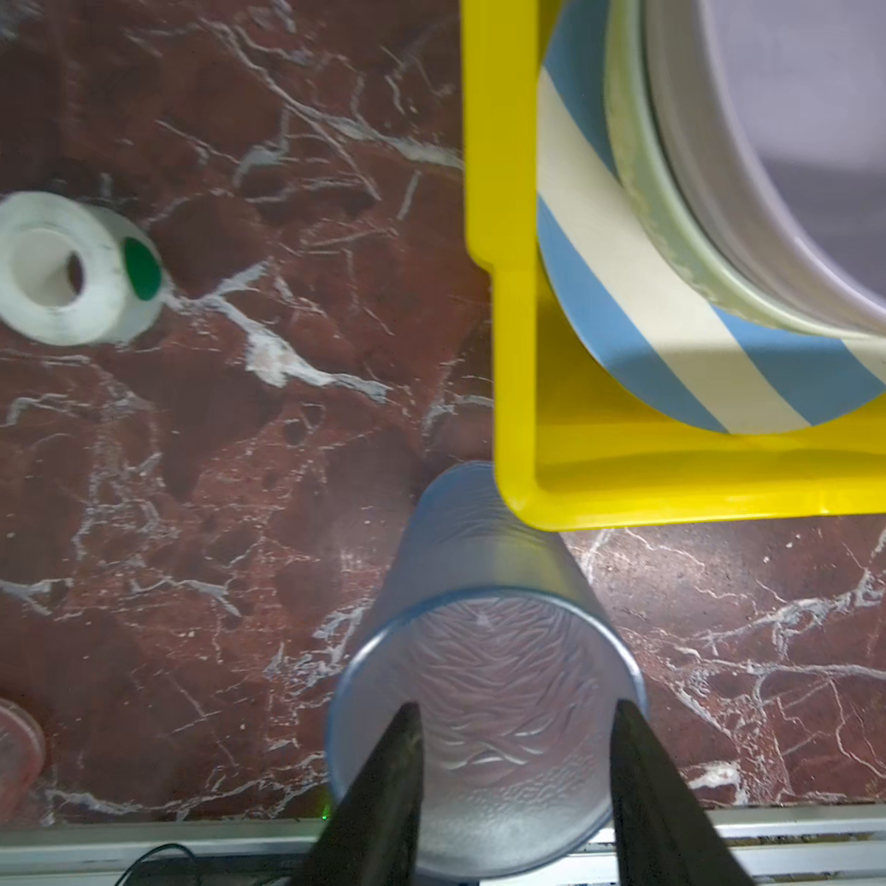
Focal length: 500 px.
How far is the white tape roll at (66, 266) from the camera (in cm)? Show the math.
Physical size ≈ 5.4 cm
Opposite edges: (47, 343), (86, 206)
Apparent size = √((86 - 47)² + (343 - 206)²) = 142 px
Depth = focal length × physical size / apparent size = 500 × 5.4 / 142 = 19.0 cm
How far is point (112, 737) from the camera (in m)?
0.268
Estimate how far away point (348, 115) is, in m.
0.216
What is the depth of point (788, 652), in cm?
29.9
